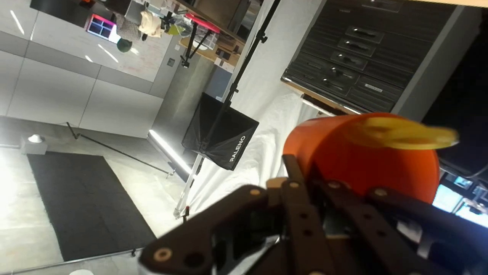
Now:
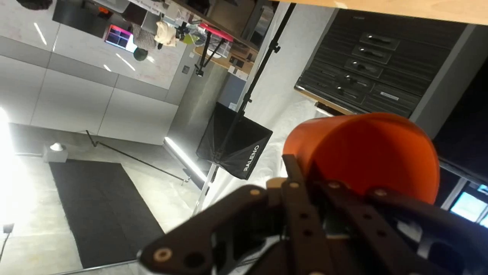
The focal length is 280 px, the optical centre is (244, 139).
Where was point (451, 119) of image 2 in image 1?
[431, 112]
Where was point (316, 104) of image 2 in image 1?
[302, 96]
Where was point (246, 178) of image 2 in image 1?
[232, 168]
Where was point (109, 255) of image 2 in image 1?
[91, 249]
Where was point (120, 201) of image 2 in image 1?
[103, 194]
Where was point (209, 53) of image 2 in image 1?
[195, 45]
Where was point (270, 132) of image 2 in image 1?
[257, 123]
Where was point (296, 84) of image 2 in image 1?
[283, 76]
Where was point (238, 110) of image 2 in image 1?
[225, 101]
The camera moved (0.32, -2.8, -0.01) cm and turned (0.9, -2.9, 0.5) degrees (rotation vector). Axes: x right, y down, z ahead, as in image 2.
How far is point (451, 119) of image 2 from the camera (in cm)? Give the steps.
Match in image 1: (431, 112)
Lens distortion: small
Without the rotation = (431, 112) rotated by (-0.9, 2.9, -0.5) degrees = (452, 114)
Parallax in y = 114 - 119 = -5 px, too small to triangulate
Depth by eye ≈ 170.2 cm
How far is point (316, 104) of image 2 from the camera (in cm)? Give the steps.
Match in image 1: (302, 96)
Lens distortion: small
Without the rotation = (302, 96) rotated by (-0.9, 2.9, -0.5) degrees = (316, 99)
Parallax in y = 99 - 104 = -5 px, too small to triangulate
Depth by eye ≈ 165.8 cm
